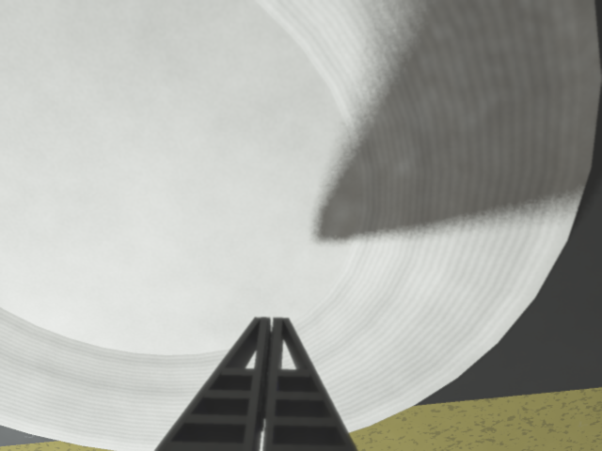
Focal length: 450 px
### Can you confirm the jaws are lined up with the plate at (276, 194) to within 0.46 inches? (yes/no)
No.

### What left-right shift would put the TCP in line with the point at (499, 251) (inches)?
right by 2.3

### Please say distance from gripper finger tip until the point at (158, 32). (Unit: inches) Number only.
3.0

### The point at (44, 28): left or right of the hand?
left

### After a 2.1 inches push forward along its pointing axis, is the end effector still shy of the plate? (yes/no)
No.

